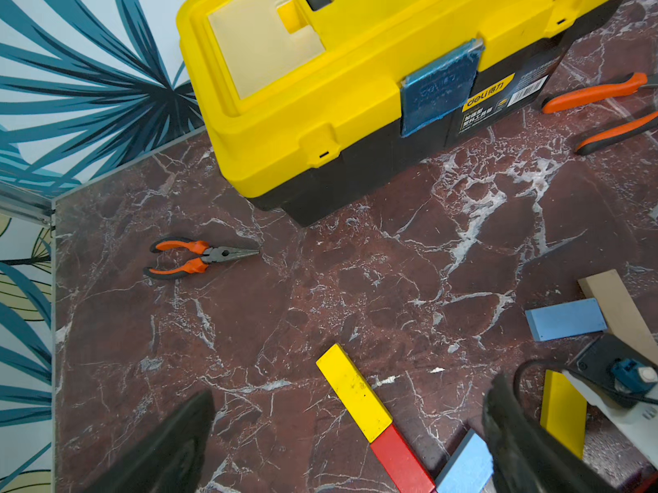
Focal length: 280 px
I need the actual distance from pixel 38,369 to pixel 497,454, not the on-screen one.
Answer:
24.0 in.
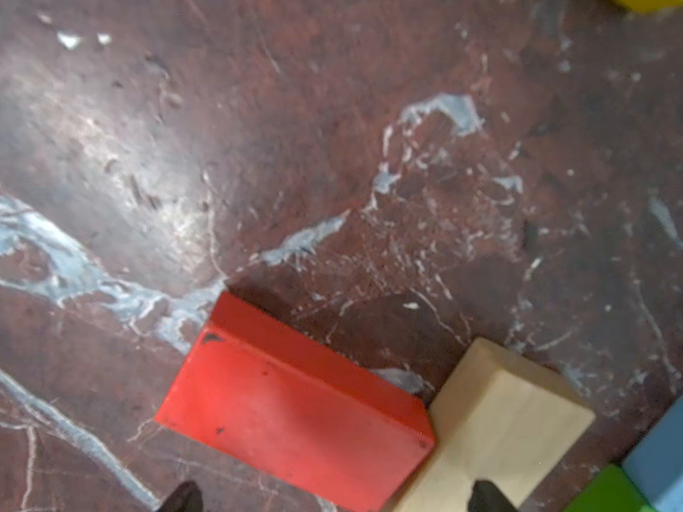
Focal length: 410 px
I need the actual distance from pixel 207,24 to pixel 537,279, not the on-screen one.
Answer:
3.5 in.
